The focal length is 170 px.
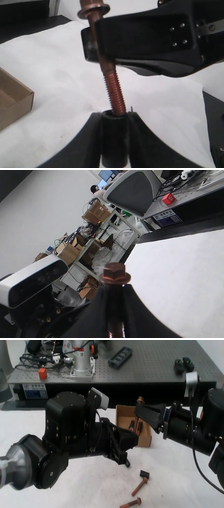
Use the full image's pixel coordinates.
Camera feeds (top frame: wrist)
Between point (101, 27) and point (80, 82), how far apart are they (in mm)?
366

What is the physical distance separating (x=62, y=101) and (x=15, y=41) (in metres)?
0.236

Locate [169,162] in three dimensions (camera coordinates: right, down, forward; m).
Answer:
(0.021, 0.028, 0.065)

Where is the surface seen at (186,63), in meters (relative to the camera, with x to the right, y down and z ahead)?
(0.052, -0.015, 0.122)

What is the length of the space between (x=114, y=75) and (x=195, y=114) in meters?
0.460

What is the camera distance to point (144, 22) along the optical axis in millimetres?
108

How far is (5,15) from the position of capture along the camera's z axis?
49.0 cm

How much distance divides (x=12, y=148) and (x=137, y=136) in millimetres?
272

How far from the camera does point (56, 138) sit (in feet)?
1.052

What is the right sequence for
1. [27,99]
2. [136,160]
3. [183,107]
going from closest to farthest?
[136,160], [27,99], [183,107]

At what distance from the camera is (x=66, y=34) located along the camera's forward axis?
572mm

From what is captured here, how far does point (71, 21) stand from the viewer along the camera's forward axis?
635 millimetres

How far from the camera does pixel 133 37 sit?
107mm

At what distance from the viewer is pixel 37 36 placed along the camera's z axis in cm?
51.7

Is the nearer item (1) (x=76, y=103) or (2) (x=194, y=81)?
(1) (x=76, y=103)

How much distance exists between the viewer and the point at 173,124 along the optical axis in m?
0.440

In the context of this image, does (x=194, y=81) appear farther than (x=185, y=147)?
Yes
